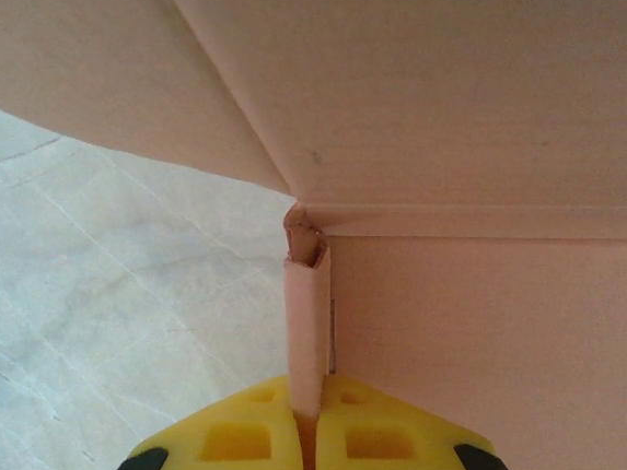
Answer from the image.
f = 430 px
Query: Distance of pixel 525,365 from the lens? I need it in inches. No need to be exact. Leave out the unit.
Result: 4
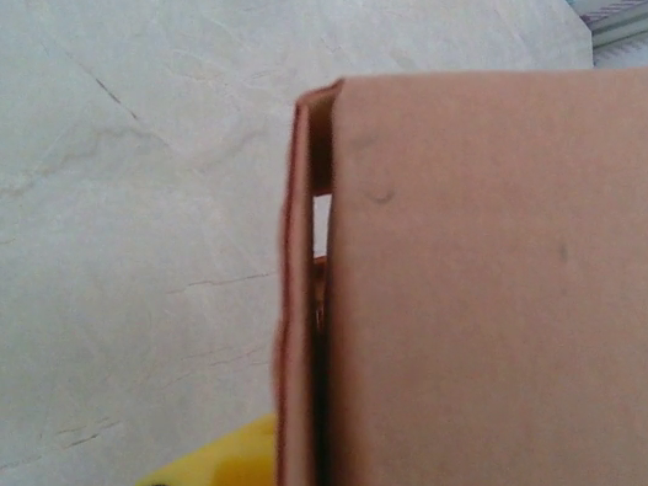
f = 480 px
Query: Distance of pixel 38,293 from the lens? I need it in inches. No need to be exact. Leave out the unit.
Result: 6
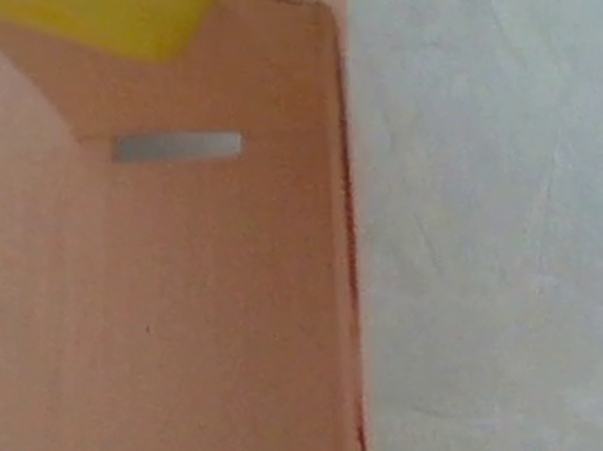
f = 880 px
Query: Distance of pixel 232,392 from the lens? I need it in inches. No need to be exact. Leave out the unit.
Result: 6
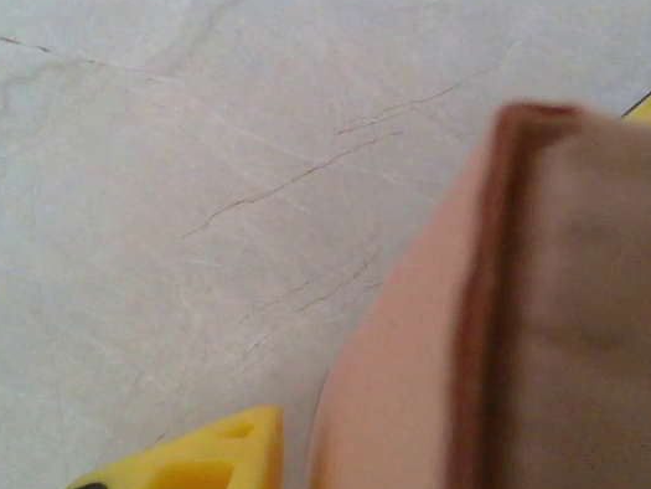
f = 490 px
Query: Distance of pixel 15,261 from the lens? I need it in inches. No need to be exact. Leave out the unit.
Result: 4
